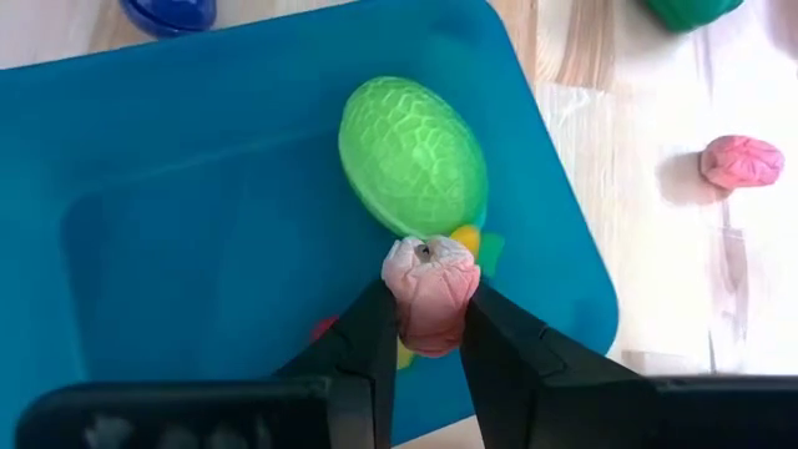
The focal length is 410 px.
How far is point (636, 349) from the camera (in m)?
0.181
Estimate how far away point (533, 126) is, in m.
0.127
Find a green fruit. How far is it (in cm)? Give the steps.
Position in the image: (412, 154)
Edge pixels: (362, 85), (457, 227)
Size in pixels = sqrt((457 - 362)**2 + (227 - 85)**2) = 171 px
Real size ~ 6.2 cm
Depth = focal length * real size / size in pixels = 410 * 6.2 / 171 = 14.9 cm
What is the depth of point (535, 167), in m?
0.130
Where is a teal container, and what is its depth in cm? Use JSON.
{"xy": [192, 237], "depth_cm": 16.8}
